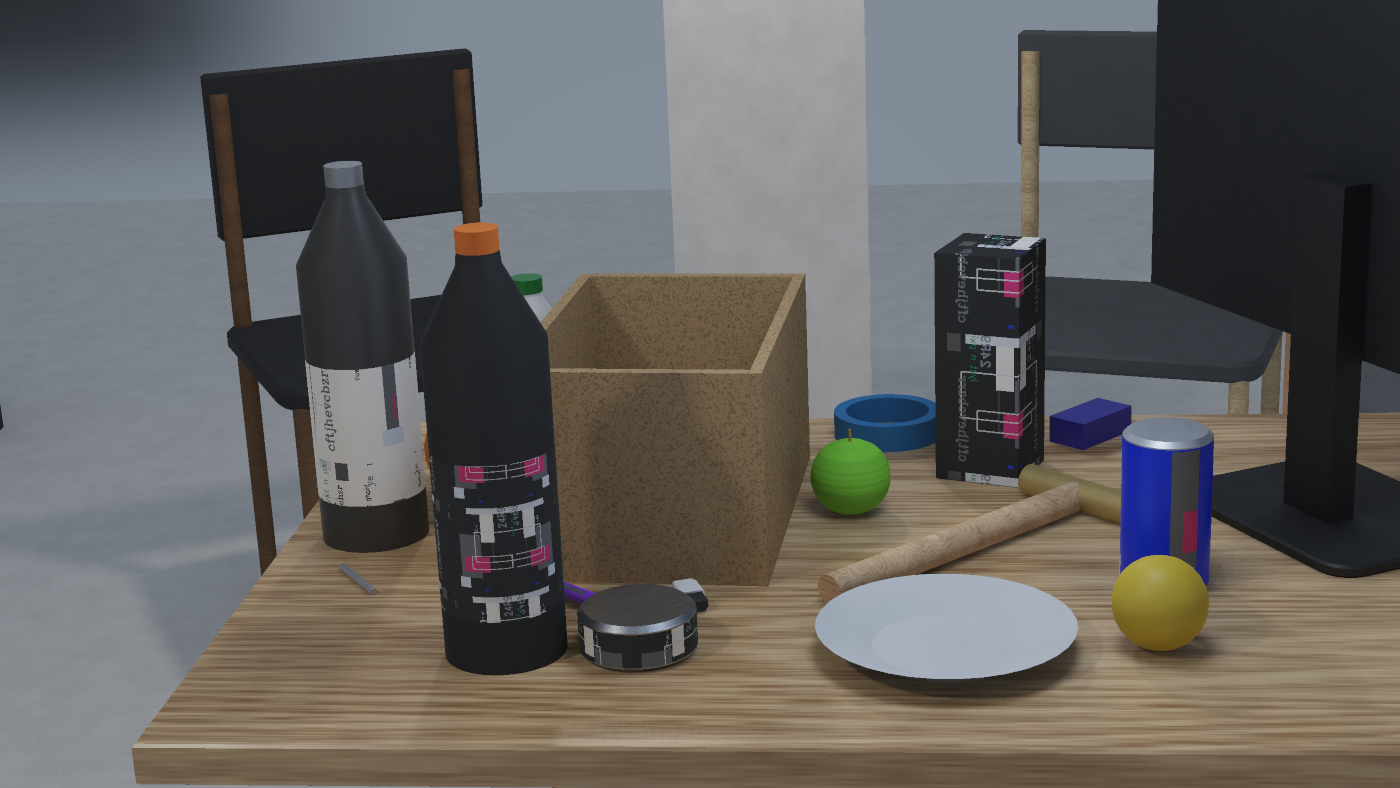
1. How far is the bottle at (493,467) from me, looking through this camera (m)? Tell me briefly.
About 1.44 m.
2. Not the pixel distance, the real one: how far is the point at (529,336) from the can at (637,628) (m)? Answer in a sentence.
It comes to 0.22 m.
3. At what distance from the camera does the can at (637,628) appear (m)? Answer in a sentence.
The can at (637,628) sits about 1.47 m away.
